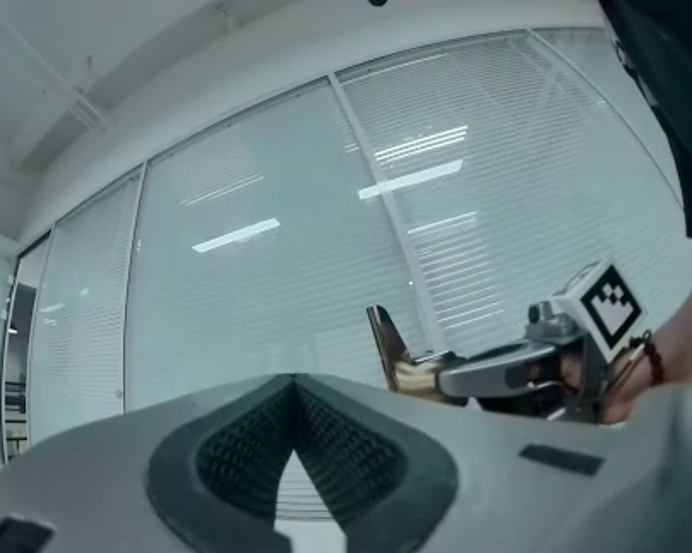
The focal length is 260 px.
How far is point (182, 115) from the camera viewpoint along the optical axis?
103.3 cm

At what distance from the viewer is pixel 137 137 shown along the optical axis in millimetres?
1068

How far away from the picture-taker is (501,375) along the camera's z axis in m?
0.205

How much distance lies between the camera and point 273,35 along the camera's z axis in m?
1.117

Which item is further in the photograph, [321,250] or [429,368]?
[321,250]

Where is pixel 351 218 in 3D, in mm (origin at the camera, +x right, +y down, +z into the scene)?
(21, -174, 771)

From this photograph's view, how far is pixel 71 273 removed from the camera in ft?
3.022

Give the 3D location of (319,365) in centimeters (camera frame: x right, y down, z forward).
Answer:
(-6.5, 23.7, 67.6)

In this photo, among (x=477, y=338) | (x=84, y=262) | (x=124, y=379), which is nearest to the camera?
(x=477, y=338)

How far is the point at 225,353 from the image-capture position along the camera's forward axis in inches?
28.39

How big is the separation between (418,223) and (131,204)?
129.6 cm

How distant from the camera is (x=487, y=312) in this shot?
2.138ft

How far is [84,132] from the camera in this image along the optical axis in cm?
129.8

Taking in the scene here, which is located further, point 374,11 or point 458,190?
point 374,11

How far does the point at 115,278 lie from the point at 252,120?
0.948m

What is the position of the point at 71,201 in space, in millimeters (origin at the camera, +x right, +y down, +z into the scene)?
(-1786, -462, 1054)

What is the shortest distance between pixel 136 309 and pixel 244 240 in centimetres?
53.9

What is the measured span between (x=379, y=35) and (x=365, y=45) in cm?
11.7

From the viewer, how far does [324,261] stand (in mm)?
748

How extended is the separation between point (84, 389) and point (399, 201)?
147.0cm

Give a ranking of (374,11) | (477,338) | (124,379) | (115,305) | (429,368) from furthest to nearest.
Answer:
(374,11)
(115,305)
(124,379)
(477,338)
(429,368)

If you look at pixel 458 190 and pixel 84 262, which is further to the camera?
pixel 84 262

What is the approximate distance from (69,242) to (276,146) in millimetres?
1429
